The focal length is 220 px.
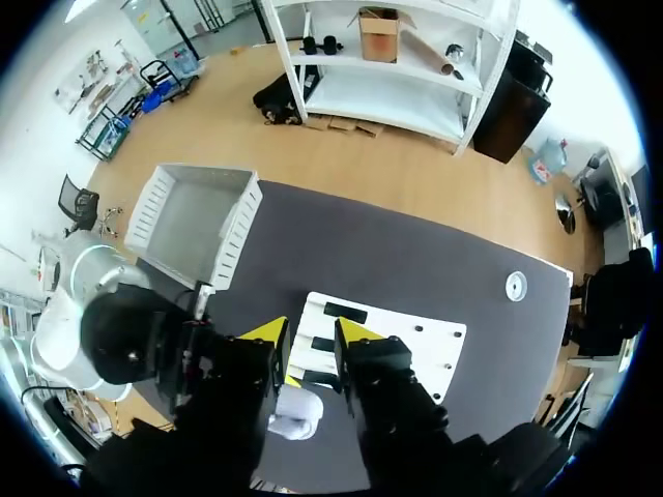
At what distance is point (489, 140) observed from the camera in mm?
1058

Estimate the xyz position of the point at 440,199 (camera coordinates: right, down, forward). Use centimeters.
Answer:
(72.4, -25.1, 114.2)

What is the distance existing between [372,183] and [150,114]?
10.948 ft

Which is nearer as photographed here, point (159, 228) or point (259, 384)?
point (259, 384)

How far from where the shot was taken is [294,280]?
383 millimetres

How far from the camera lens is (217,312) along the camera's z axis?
0.384 m

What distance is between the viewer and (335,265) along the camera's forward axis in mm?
380

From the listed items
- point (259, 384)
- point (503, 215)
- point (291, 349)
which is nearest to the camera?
point (259, 384)

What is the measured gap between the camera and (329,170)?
1.302 meters

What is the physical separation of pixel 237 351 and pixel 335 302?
288 millimetres

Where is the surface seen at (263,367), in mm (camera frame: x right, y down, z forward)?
(-21, 47, 71)

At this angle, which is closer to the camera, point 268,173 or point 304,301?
point 304,301

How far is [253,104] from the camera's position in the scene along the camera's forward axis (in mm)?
1645

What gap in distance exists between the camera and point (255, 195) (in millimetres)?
412

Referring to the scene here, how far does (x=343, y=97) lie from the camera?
4.252ft

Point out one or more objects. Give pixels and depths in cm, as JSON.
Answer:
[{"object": "case", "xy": [297, 415], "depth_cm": 8.9}]

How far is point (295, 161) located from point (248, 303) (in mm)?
1171

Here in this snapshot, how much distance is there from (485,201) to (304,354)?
4.597 feet
